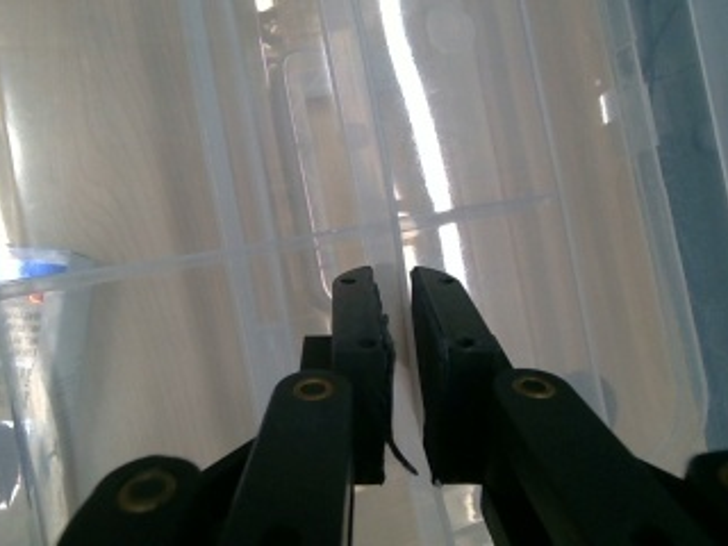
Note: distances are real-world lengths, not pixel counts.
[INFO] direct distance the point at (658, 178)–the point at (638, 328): 0.09 m
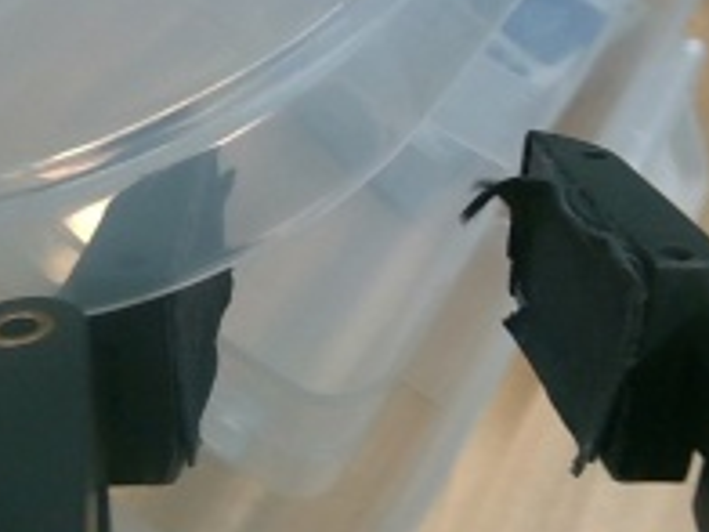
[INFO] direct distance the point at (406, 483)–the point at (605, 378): 0.17 m
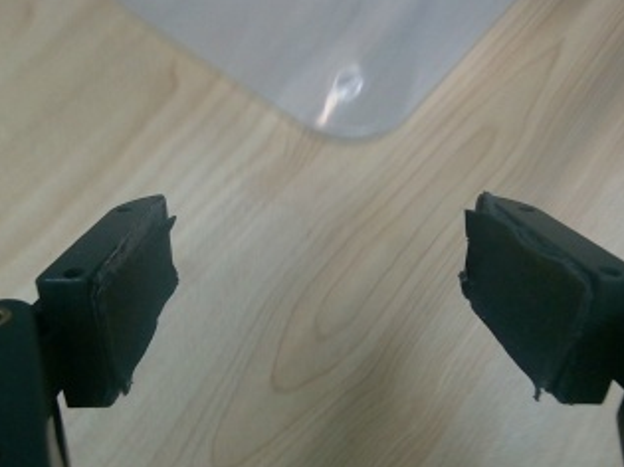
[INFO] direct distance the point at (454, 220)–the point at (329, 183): 0.05 m
